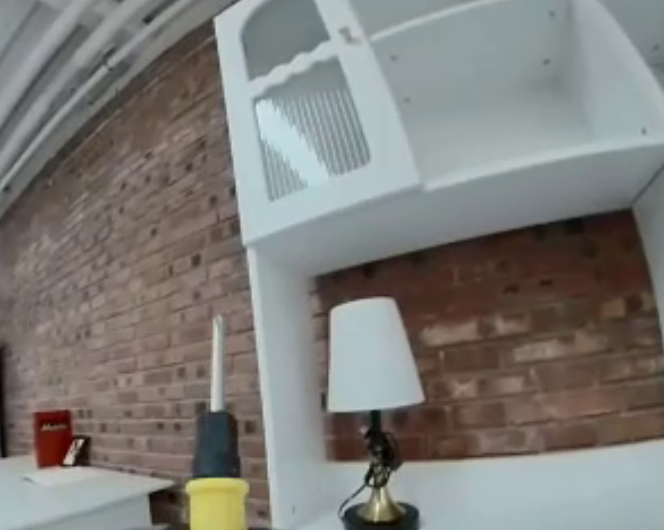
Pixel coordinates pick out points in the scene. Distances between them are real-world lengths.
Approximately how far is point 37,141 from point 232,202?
56.23 inches

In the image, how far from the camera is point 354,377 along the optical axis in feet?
1.721

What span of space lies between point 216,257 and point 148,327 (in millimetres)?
362

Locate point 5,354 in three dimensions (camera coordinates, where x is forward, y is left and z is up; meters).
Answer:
(1.479, 2.033, -0.450)

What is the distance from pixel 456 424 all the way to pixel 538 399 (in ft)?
0.575

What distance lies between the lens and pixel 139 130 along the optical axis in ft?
4.417

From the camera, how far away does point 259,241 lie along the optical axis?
0.599 metres

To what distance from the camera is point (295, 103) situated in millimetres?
644

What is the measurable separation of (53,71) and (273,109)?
179.3 centimetres

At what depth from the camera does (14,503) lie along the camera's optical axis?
48.8 cm

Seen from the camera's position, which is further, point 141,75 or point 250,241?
point 141,75

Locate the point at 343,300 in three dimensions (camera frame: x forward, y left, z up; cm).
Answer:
(84.8, -2.9, -8.3)

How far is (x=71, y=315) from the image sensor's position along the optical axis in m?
1.248

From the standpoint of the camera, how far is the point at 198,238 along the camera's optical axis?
1067 mm

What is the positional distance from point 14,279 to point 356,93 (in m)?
2.256

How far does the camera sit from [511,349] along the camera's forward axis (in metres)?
0.705

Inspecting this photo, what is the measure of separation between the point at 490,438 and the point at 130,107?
183.1cm

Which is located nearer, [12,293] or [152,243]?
[152,243]

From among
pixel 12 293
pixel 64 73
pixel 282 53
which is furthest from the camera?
pixel 12 293

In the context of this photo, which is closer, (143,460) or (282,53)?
(282,53)

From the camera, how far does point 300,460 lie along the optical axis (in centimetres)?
56.5

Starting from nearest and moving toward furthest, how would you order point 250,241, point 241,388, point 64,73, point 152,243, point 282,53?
1. point 250,241
2. point 282,53
3. point 241,388
4. point 152,243
5. point 64,73

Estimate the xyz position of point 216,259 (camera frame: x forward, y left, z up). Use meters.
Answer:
(1.019, 0.345, 0.027)
